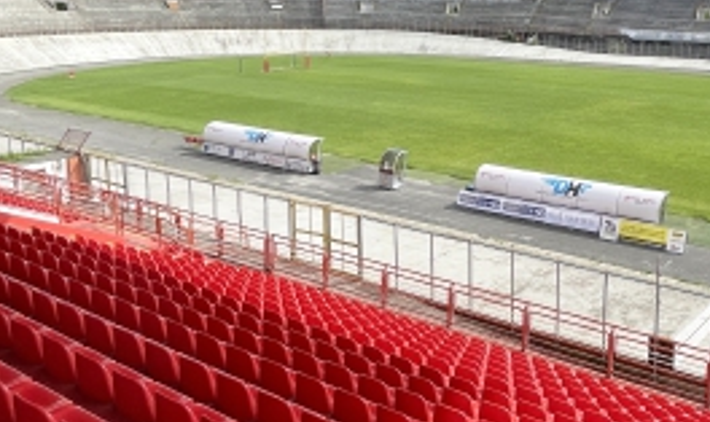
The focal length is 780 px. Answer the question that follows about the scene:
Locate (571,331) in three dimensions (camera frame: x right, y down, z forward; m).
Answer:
(4.21, 2.34, 14.81)

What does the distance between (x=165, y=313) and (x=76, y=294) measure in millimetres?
988

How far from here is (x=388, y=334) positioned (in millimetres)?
11344

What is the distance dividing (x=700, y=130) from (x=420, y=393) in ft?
103

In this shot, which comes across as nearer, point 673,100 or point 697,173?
point 697,173

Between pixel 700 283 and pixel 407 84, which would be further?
pixel 407 84

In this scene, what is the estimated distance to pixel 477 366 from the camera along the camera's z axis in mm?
9872

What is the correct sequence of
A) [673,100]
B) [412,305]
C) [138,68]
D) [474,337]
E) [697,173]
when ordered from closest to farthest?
[474,337], [412,305], [697,173], [673,100], [138,68]

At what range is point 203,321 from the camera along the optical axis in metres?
8.91

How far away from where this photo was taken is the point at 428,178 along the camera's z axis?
2715 cm

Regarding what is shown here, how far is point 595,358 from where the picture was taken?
13.2 metres

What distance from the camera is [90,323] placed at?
7747 mm

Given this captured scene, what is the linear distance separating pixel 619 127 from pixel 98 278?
29695 millimetres

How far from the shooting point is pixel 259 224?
2268 cm

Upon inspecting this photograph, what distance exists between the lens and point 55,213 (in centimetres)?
1916

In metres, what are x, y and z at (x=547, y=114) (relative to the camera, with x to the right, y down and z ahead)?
(10.08, -5.02, 39.30)

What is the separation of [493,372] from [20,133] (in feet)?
104

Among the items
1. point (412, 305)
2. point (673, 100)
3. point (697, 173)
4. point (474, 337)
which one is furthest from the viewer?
point (673, 100)

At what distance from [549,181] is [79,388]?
1733 centimetres

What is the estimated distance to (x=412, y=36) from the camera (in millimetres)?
77383

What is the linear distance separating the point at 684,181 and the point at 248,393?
22.9m

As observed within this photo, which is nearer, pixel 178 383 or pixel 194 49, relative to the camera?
pixel 178 383

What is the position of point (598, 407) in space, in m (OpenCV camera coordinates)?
(2.83, 2.26, 8.88)
